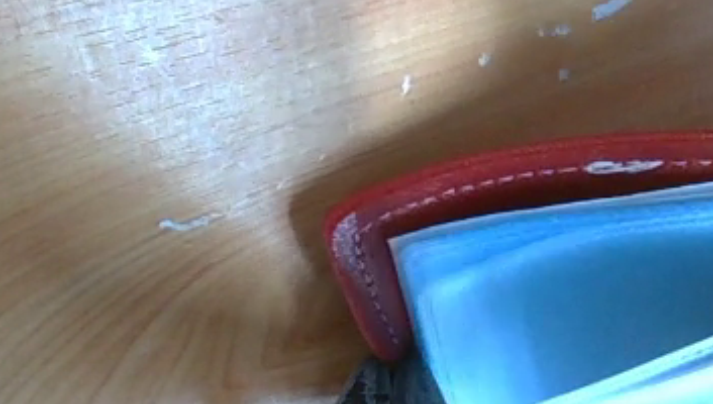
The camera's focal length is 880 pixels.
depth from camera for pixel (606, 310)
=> approx. 12.7 centimeters
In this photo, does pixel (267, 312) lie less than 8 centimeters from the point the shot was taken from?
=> no
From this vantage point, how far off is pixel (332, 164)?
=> approx. 12.9 centimeters
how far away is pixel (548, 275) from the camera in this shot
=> approx. 12.6 centimeters
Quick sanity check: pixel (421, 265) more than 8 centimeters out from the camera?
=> yes
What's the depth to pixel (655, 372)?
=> approx. 11.6 centimeters
